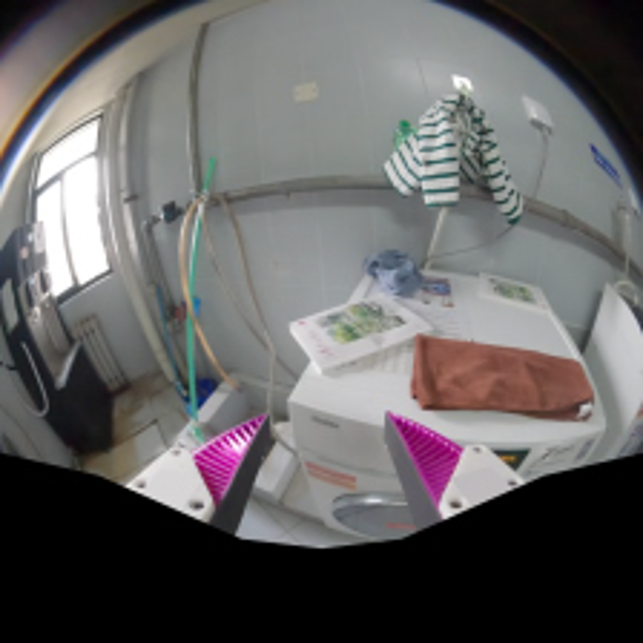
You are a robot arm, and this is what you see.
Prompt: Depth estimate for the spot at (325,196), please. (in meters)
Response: 0.776 m.

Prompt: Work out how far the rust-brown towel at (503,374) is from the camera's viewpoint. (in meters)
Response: Roughly 0.305 m from the viewpoint.

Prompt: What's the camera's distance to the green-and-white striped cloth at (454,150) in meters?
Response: 0.392 m, roughly.

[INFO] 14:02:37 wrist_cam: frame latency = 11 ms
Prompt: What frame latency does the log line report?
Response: The log line reports a frame latency of 11 ms.

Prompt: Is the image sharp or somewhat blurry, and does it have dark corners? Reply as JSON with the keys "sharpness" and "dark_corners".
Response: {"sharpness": "somewhat blurry", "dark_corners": true}

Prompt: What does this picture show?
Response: A gripper with two fingers faces a white front-loading machine with cloths and a flat box on top, in a grey-walled room with pipes, hoses and a window.

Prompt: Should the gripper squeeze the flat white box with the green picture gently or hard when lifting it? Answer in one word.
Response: Gently

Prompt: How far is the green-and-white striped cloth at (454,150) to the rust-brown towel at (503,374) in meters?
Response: About 0.463 m apart.

